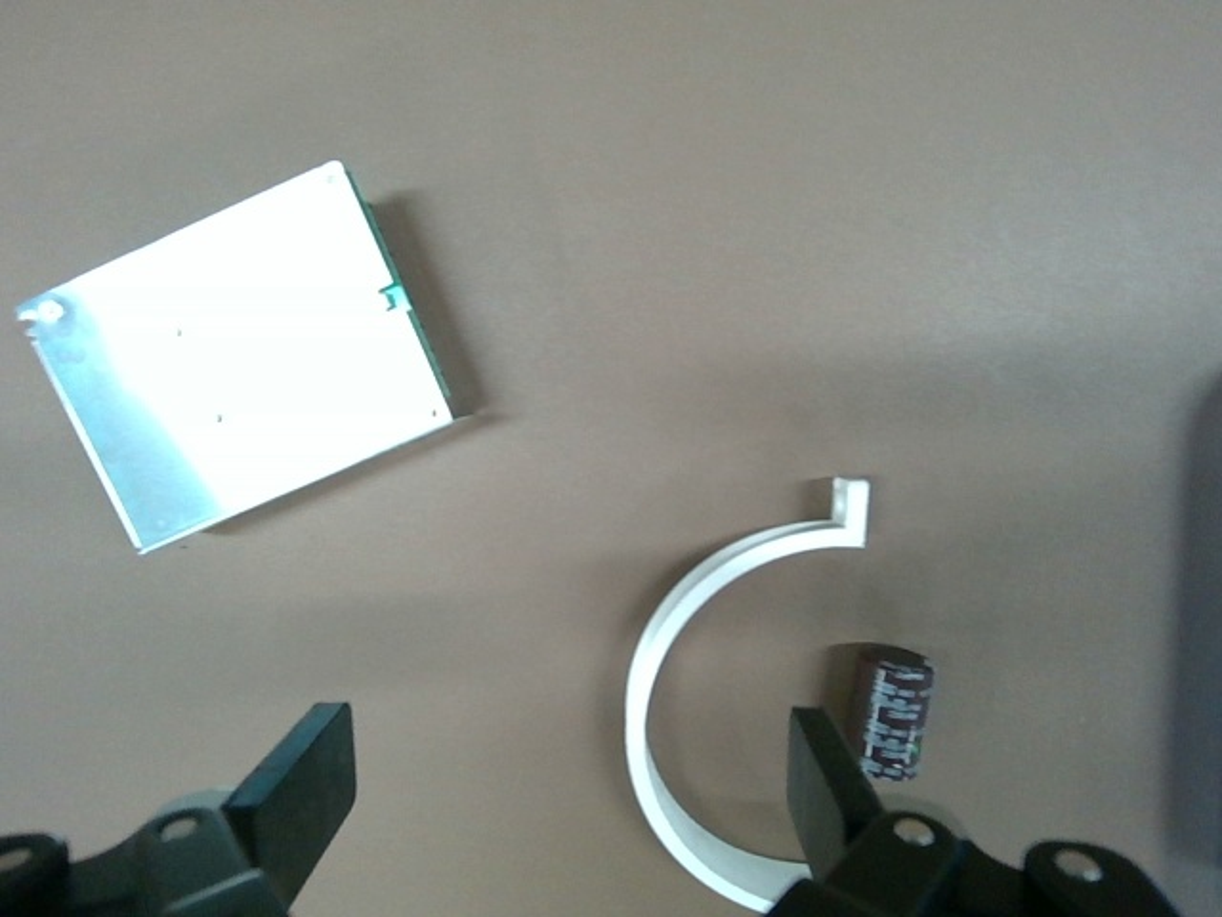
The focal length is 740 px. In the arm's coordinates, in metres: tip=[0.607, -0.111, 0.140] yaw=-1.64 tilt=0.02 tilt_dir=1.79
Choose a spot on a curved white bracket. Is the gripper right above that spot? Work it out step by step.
Curved white bracket: pixel (753, 879)
Where the gripper would land: (599, 582)
Offset right in the picture: about 0.063 m
Offset up in the picture: about -0.125 m
Picture right, in the arm's axes = (cos(yaw), sin(yaw)) = (cos(-1.64), sin(-1.64)) = (-0.069, -0.998)
Picture up, in the arm's axes = (-sin(yaw), cos(yaw)) = (0.998, -0.069)
Move = offset right * picture right + offset up * picture up = 0.063 * (-0.069, -0.998) + (-0.125) * (0.998, -0.069) = (-0.129, -0.054) m
Goal = tip + move = (0.607, -0.111) + (-0.129, -0.054) = (0.478, -0.165) m
Distance to move = sqrt((-0.129)^2 + (-0.054)^2) = 0.140 m
Lined up (within 0.02 m)? 0.140 >= 0.02, so no
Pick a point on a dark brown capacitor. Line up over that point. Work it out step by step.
Dark brown capacitor: pixel (892, 688)
Where the gripper would land: (599, 582)
Offset right in the picture: about 0.114 m
Offset up in the picture: about -0.036 m
Picture right, in the arm's axes = (cos(yaw), sin(yaw)) = (cos(-1.64), sin(-1.64)) = (-0.069, -0.998)
Picture up, in the arm's axes = (-sin(yaw), cos(yaw)) = (0.998, -0.069)
Move = offset right * picture right + offset up * picture up = 0.114 * (-0.069, -0.998) + (-0.036) * (0.998, -0.069) = (-0.044, -0.111) m
Goal = tip + move = (0.607, -0.111) + (-0.044, -0.111) = (0.563, -0.222) m
Distance to move = sqrt((-0.044)^2 + (-0.111)^2) = 0.119 m
Lined up before the move (within 0.02 m)? 0.119 >= 0.02, so no
